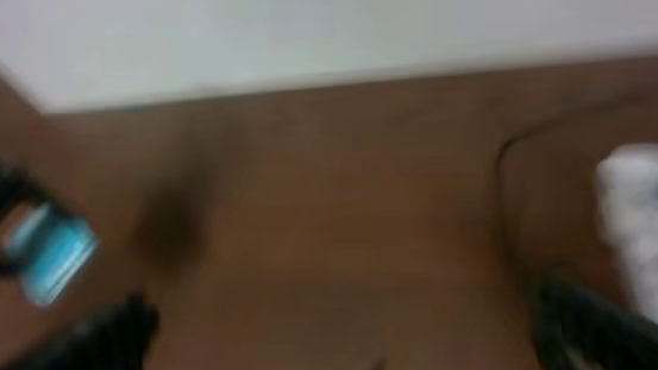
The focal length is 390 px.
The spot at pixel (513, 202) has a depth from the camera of 42.1 centimeters.
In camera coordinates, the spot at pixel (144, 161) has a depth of 69.8 centimeters.
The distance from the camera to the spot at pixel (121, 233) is 60.0 centimeters.
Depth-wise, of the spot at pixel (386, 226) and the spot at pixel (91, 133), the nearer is the spot at pixel (386, 226).
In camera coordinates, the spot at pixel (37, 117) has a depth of 94.4 centimeters.
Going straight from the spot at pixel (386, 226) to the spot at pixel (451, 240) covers 7.6 centimeters.
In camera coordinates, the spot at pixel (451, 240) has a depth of 41.7 centimeters.
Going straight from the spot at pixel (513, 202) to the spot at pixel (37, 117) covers 107.8 centimeters.
